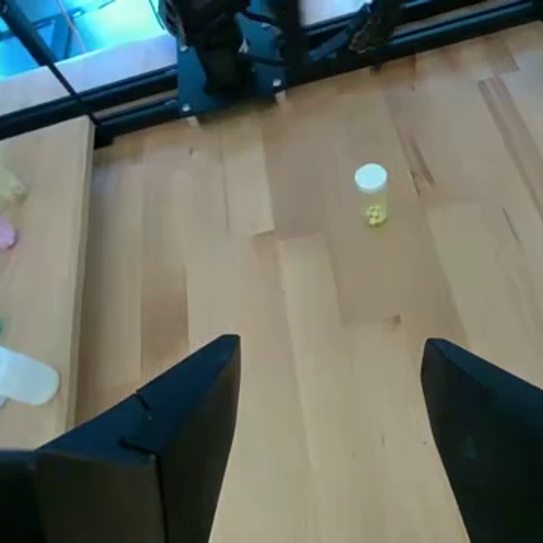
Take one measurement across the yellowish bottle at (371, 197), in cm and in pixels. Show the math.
True size ≈ 5.8 cm
Edge pixels: (371, 163), (371, 225)
Size in pixels = 225 − 163 = 62 px
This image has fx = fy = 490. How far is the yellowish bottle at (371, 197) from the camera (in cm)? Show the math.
Distance = focal length × true size ÷ size in pixels = 490 × 5.8 ÷ 62 = 45.8 cm
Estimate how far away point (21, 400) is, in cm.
38.3
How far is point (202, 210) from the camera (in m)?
0.514
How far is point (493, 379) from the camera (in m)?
0.081
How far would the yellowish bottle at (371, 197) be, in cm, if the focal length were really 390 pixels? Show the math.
Distance = focal length × true size ÷ size in pixels = 390 × 5.8 ÷ 62 = 36.5 cm
